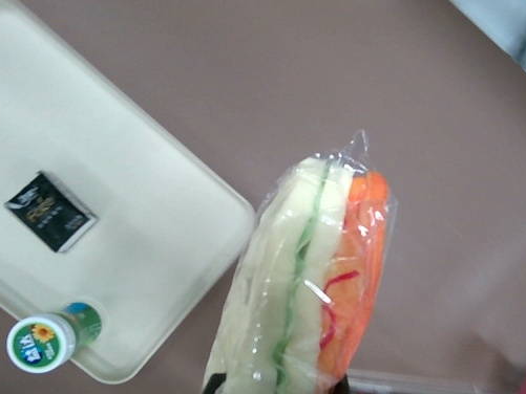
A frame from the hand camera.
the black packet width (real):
0.075 meters.
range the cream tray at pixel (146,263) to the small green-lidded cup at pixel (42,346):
0.131 meters.
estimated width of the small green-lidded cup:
0.051 meters.
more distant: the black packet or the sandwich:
The black packet.
